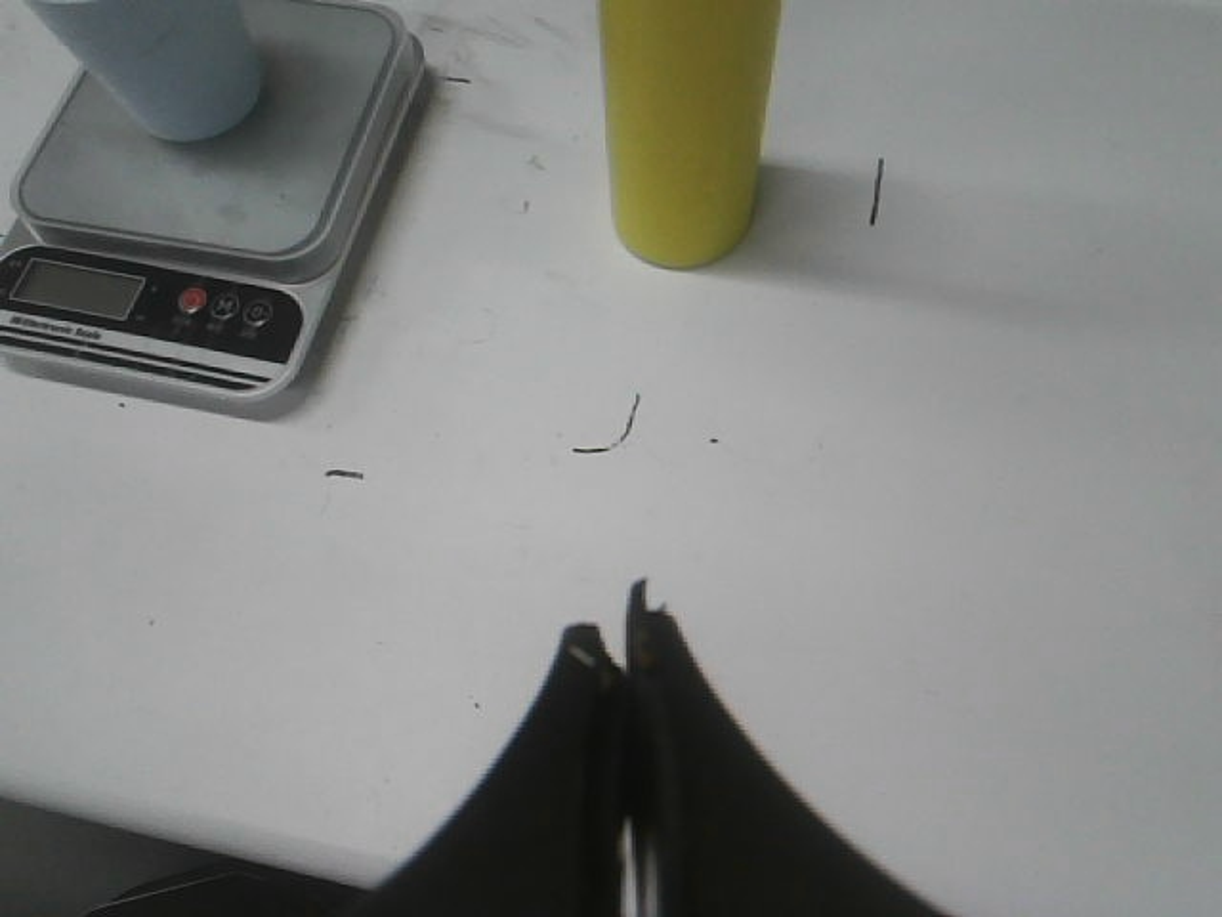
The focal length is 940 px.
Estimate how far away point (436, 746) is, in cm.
33.0
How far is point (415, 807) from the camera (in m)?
0.321
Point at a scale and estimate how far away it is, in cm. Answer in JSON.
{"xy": [210, 232], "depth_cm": 38.4}
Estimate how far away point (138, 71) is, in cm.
35.5
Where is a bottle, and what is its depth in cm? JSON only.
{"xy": [688, 134], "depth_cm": 33.4}
